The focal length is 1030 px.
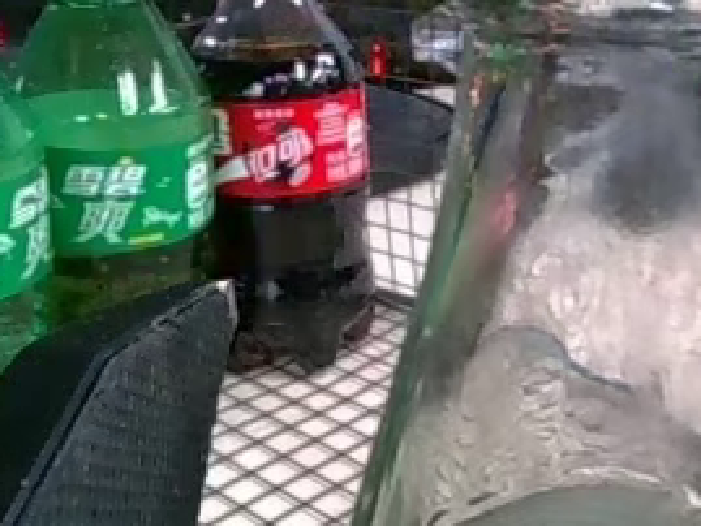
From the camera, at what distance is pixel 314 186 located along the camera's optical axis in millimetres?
349

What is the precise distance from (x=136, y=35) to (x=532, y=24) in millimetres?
251

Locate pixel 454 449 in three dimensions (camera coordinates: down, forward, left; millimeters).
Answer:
(16, 89, -9)

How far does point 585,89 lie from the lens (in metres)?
0.079

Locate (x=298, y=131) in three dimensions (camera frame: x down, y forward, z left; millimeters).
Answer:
(-43, 341, 16)

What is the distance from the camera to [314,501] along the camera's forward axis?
30.7 cm

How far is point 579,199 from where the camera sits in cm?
8.3

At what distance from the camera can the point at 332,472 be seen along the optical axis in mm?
321

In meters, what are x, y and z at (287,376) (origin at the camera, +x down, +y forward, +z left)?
(0.041, 0.384, 0.021)

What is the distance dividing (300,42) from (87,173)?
8.5cm

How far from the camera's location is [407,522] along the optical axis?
0.091 metres

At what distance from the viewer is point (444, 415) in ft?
0.292

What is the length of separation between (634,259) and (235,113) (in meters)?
0.267

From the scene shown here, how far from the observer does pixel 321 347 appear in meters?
0.377

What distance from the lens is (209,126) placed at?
0.327 meters

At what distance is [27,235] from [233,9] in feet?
0.355
